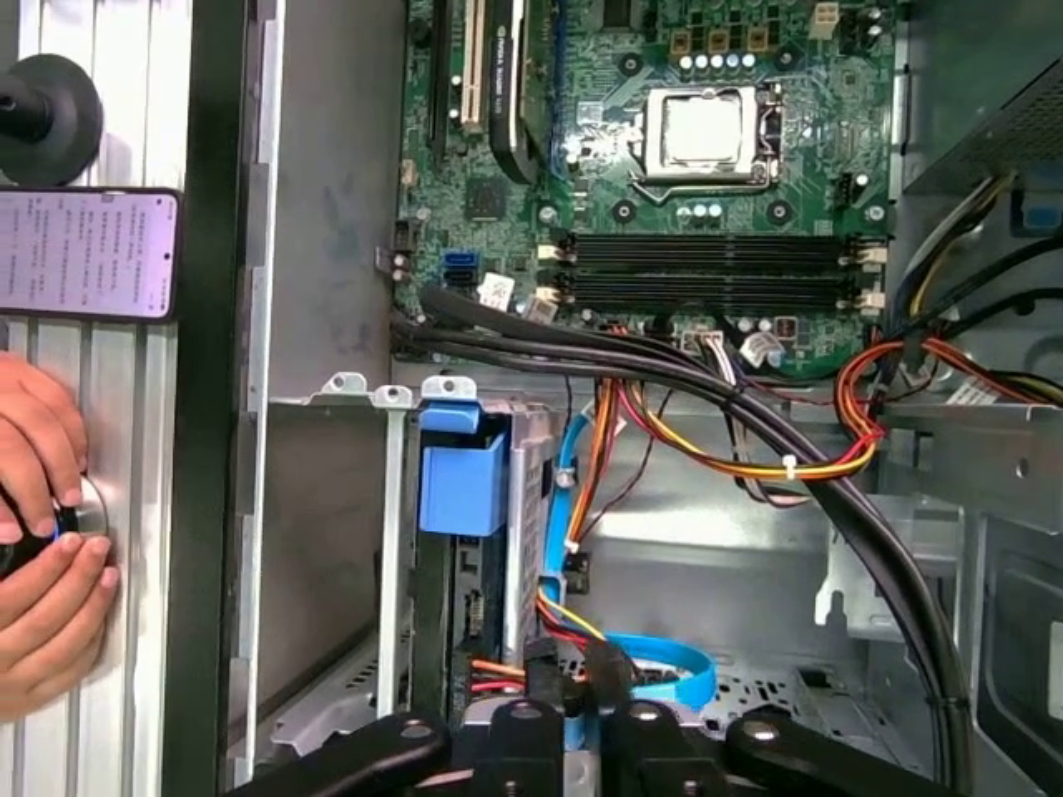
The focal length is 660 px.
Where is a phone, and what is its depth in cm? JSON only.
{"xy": [87, 253], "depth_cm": 39.4}
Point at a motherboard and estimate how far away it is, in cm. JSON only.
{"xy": [661, 170], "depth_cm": 32.4}
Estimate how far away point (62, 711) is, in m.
0.407
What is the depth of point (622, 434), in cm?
34.9
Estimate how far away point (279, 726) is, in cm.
22.3
